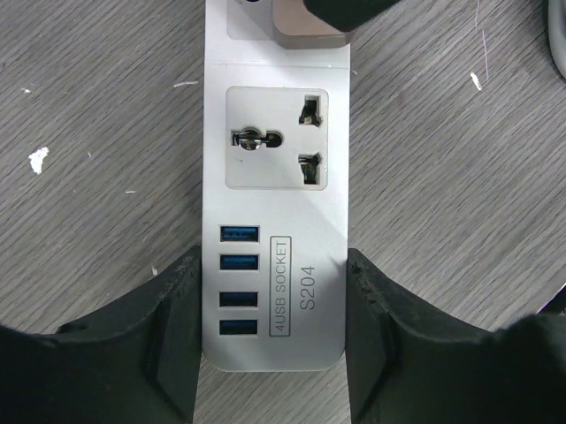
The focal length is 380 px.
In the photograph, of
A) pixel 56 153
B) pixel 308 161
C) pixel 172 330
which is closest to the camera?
pixel 172 330

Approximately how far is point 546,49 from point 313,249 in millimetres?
143

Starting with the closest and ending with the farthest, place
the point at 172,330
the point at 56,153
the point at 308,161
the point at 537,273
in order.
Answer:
the point at 172,330, the point at 308,161, the point at 56,153, the point at 537,273

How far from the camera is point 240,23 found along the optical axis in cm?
12.4

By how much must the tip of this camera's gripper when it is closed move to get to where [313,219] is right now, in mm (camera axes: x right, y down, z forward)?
(14, -16, -22)

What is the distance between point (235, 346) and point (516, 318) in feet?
0.411

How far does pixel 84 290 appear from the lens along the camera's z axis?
14.9 centimetres

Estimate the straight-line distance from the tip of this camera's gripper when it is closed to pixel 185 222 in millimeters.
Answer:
38

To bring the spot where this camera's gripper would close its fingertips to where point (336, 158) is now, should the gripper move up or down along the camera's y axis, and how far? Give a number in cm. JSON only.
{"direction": "up", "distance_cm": 3.7}

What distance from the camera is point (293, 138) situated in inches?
4.96

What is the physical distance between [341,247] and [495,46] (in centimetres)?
11.8

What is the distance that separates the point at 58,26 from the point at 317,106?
109mm

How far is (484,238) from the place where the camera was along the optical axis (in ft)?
0.546

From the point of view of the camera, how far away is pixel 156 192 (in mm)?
152

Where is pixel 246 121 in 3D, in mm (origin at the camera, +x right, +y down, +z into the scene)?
(-12, -30, 125)

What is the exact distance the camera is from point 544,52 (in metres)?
0.169

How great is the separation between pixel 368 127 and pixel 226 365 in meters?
0.108

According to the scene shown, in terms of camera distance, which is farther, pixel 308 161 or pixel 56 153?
pixel 56 153

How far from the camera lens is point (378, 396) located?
0.299 ft

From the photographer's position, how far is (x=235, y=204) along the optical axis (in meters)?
0.125

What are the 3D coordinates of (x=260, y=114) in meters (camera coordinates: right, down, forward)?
(-0.007, -0.032, 0.125)

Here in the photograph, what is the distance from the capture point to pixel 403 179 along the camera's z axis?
0.534 ft

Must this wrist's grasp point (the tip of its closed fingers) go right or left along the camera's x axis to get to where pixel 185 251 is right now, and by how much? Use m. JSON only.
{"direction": "left", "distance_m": 0.035}

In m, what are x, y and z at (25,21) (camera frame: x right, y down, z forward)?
(-0.101, -0.074, 0.147)

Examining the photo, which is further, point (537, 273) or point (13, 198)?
point (537, 273)

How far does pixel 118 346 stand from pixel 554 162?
187mm
